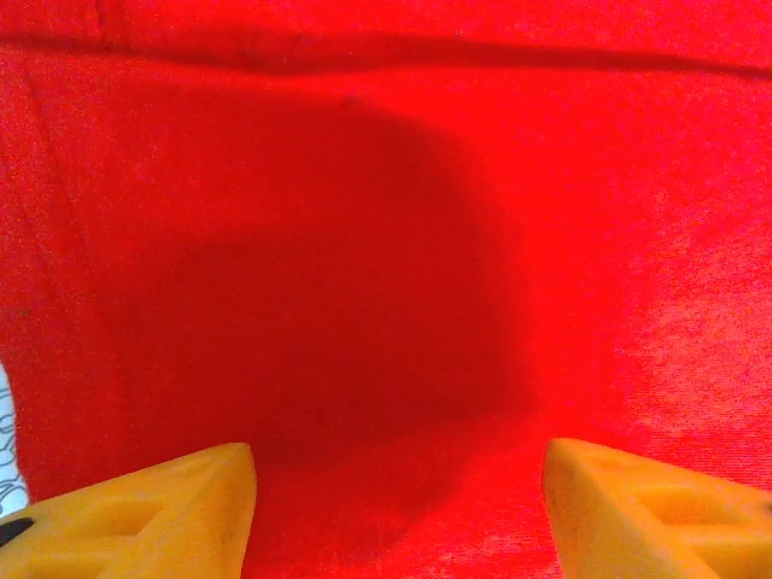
The up/down move of the end effector in its own frame that lines it up with the red cloth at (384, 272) is 1.3 inches up.
The depth of the red cloth is 3.9 inches.
